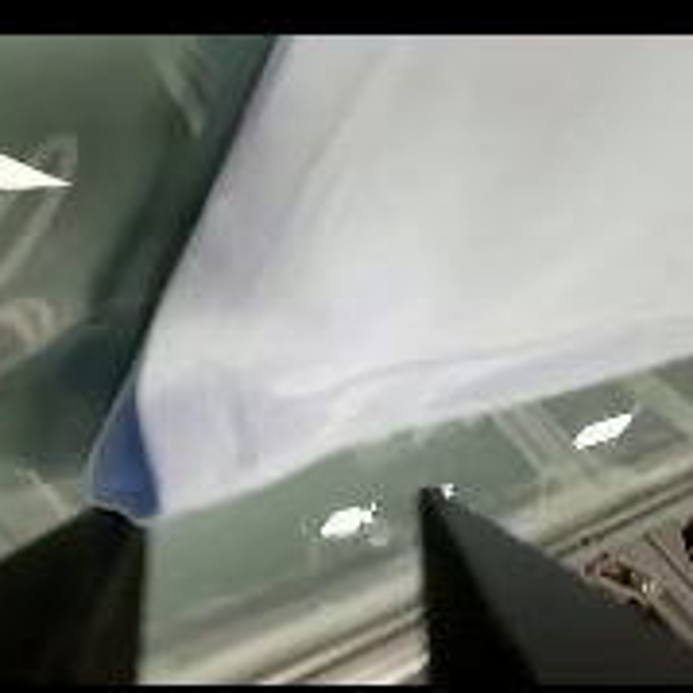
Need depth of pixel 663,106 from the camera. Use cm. 19.9 cm
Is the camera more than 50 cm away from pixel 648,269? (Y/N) N
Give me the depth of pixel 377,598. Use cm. 34.5 cm
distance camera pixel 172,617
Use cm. 24.4 cm
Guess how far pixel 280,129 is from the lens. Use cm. 13.6 cm
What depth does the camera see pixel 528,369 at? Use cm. 26.3 cm
